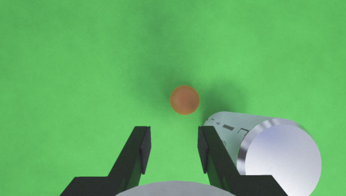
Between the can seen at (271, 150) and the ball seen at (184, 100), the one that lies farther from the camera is the ball.
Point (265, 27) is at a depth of 24.3 centimetres.
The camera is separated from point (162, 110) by 23.1 centimetres.
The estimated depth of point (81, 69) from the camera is 22.8 centimetres.
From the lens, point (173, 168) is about 22.8 centimetres away.
